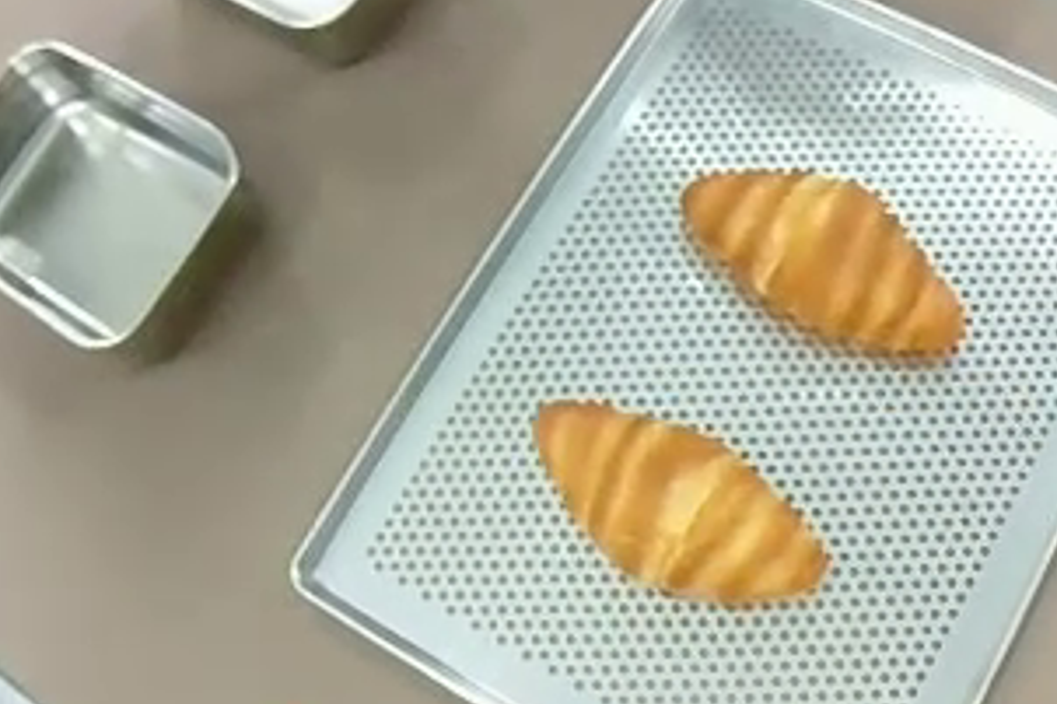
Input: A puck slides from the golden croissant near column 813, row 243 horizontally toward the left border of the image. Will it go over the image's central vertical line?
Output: yes
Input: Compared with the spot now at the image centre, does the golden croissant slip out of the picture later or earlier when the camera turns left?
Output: earlier
